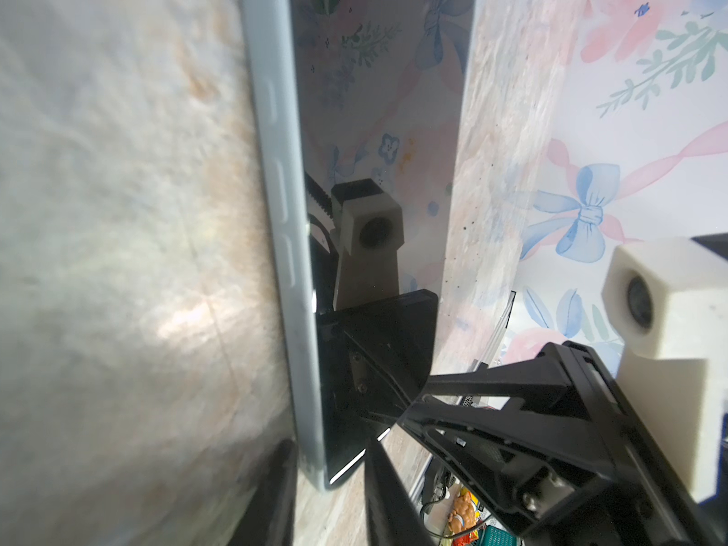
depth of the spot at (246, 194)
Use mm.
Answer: 59 millimetres
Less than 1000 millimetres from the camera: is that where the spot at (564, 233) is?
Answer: yep
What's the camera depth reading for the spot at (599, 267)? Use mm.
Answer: 540 millimetres
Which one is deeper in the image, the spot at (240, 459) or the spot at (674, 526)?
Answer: the spot at (674, 526)
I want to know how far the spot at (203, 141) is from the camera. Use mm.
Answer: 49 millimetres
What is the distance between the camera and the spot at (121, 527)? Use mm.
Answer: 52 millimetres
